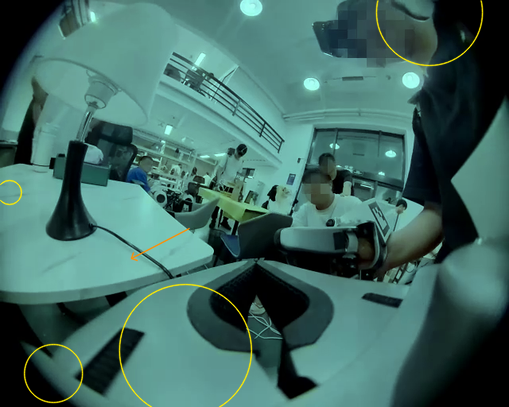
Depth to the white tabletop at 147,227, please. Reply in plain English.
About 0.20 m from the camera.
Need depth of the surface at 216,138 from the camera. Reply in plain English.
3.54 m.
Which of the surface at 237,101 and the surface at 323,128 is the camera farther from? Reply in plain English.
The surface at 323,128 is deeper.
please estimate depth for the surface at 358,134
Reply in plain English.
Looks like 3.12 m.
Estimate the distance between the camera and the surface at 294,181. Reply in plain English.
About 4.23 m from the camera.
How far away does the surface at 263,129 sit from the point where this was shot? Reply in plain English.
It's about 3.89 m away.
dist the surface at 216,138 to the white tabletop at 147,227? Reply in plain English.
That's roughly 4.11 m.
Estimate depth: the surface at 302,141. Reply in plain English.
4.15 m, roughly.
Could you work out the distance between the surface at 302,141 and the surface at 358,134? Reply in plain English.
About 2.11 m.
